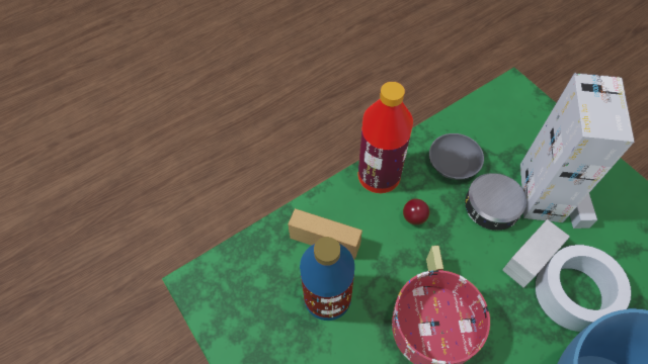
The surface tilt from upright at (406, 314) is 90°.
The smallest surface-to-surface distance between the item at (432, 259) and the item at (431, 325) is 0.6 cm.
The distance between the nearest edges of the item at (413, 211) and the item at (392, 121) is 3.8 cm.
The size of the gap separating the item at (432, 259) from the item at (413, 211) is 4.9 cm.
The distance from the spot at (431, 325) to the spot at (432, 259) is 8.8 cm.
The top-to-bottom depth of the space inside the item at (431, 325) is 5.2 cm.
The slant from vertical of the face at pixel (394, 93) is 89°.
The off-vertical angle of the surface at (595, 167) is 0°.
